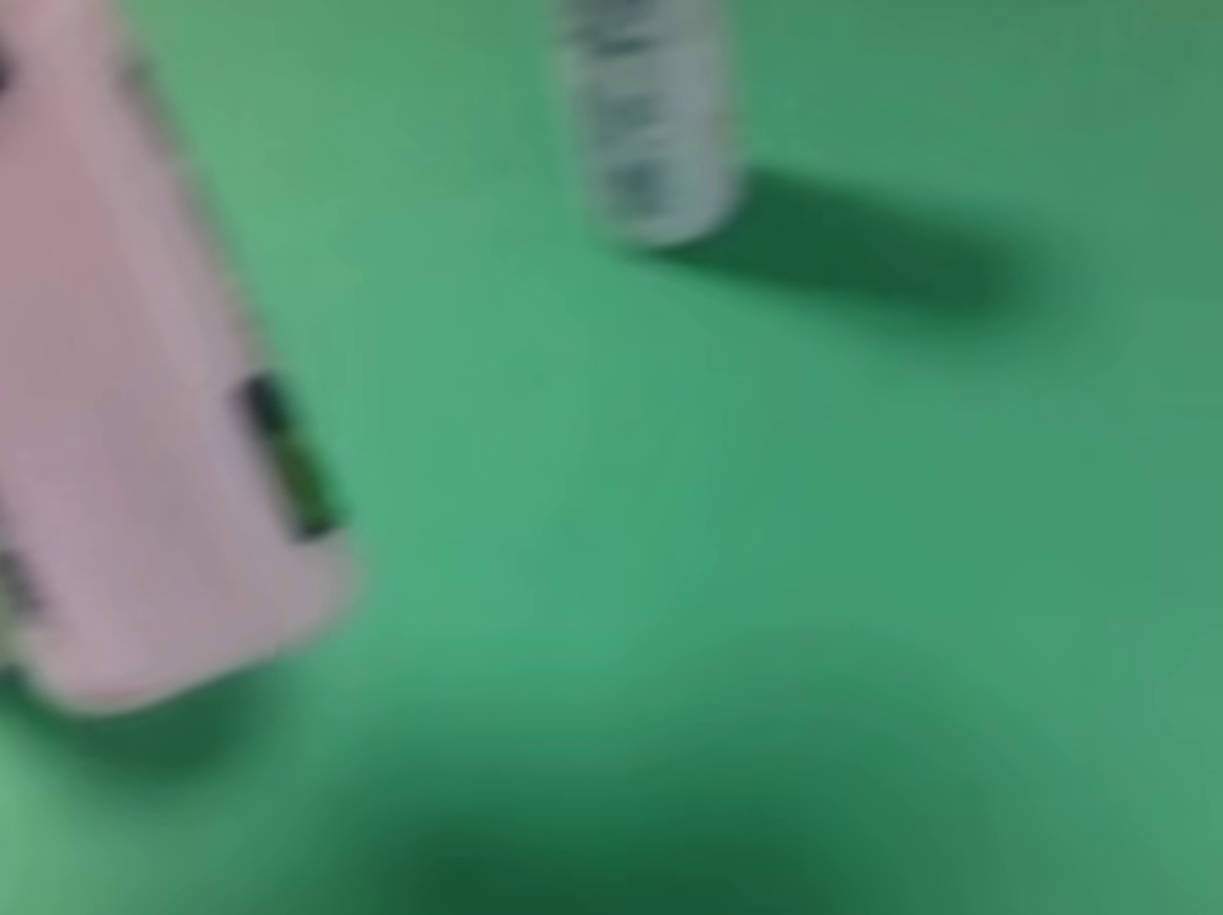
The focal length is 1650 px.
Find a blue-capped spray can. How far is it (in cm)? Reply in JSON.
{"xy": [641, 64], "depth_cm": 45.4}
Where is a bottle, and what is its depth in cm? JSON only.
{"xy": [81, 380], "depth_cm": 24.2}
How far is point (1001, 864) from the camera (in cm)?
39.1
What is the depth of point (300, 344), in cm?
51.8
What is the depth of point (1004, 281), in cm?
50.5
